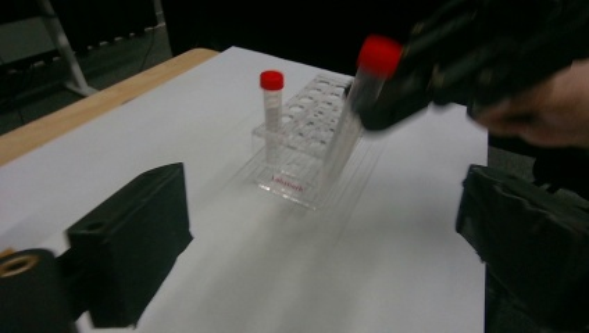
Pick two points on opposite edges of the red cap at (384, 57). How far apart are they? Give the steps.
Real size: about 2.0 cm
Endpoints: (363, 47), (397, 64)
Apparent size = sqrt((397 - 363)^2 + (64 - 47)^2) = 38 px
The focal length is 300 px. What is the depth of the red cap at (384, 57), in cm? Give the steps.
Depth = focal length * real size / apparent size = 300 * 2.0 / 38 = 15.8 cm
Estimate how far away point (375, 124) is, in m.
0.174
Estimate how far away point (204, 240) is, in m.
0.280
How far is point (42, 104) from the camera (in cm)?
148.0
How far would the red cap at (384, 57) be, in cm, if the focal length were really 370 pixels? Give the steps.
Depth = focal length * real size / apparent size = 370 * 2.0 / 38 = 19.5 cm
